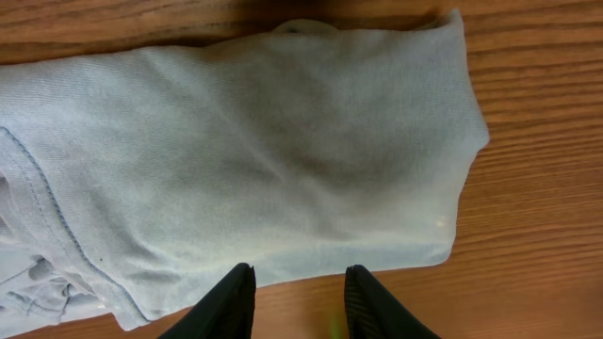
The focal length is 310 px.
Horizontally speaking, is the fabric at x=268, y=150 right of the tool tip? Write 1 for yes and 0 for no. 0
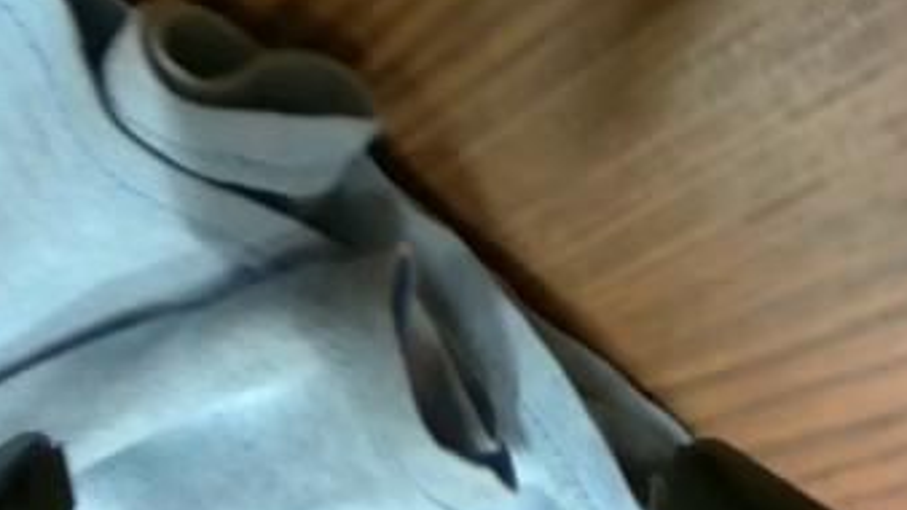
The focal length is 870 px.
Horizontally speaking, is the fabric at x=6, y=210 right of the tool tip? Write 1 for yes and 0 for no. 0
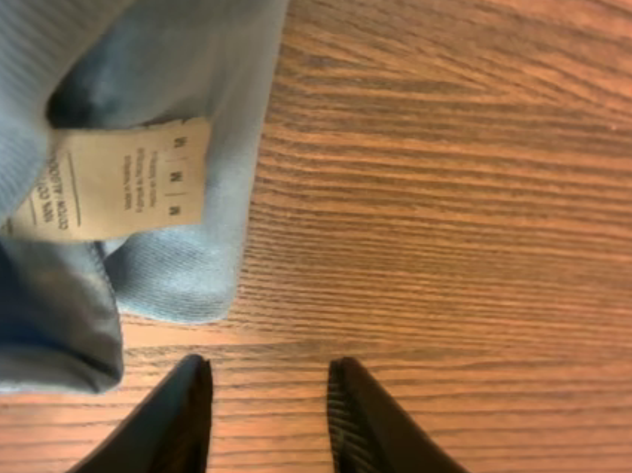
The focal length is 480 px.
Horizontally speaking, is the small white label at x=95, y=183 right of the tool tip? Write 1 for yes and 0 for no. 0
